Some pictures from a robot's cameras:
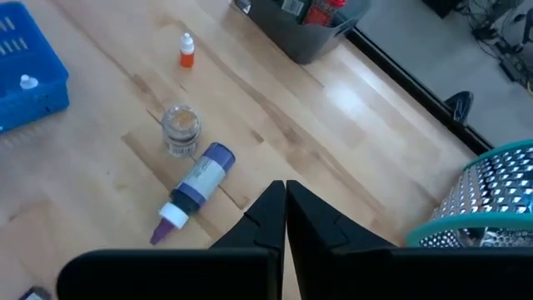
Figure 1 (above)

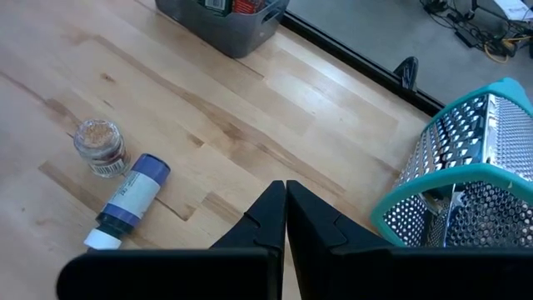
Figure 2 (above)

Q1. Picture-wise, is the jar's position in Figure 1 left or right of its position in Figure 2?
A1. right

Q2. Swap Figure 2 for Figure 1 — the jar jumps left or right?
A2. right

